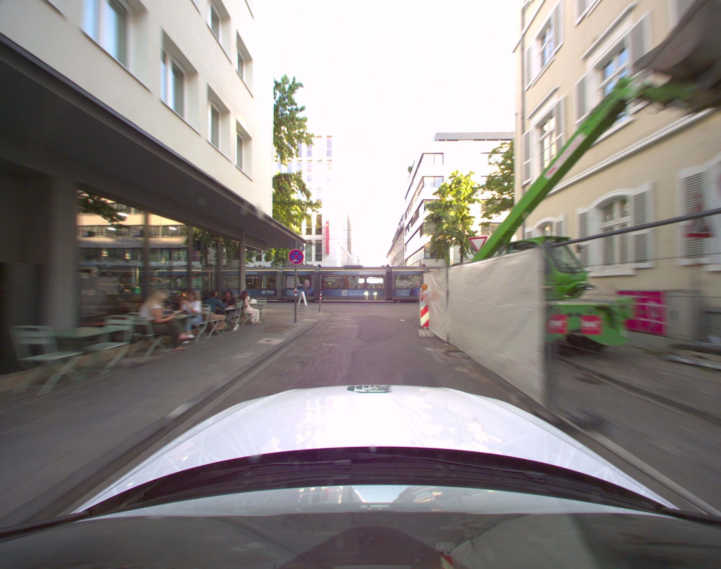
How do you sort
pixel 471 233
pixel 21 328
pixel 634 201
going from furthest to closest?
1. pixel 471 233
2. pixel 634 201
3. pixel 21 328

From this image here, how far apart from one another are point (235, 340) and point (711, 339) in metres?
10.4

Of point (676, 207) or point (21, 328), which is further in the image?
point (676, 207)

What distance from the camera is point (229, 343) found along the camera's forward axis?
6.91 metres

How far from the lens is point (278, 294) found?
81.2 ft

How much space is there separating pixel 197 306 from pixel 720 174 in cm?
1057

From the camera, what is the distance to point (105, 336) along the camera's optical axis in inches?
165

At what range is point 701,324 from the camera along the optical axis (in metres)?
5.41

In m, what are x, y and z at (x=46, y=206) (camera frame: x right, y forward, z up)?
(-5.00, 4.23, 1.18)

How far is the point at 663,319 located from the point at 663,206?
8.45ft

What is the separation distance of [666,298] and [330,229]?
107 feet

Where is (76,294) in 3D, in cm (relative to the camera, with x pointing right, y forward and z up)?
(-480, 448, -18)

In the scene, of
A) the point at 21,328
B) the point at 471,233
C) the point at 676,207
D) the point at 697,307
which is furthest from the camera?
the point at 471,233

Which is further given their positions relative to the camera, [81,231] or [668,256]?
[668,256]

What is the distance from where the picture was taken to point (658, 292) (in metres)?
5.88

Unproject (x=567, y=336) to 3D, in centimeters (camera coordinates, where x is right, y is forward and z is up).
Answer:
(496, 665, -131)

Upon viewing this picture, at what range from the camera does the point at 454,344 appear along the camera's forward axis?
19.5ft

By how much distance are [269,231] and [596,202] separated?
10.8 meters

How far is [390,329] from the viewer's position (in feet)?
31.4

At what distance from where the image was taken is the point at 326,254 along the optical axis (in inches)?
1393

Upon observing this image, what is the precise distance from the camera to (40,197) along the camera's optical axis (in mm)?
4269

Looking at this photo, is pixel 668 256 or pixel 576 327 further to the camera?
pixel 668 256

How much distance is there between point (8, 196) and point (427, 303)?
882cm
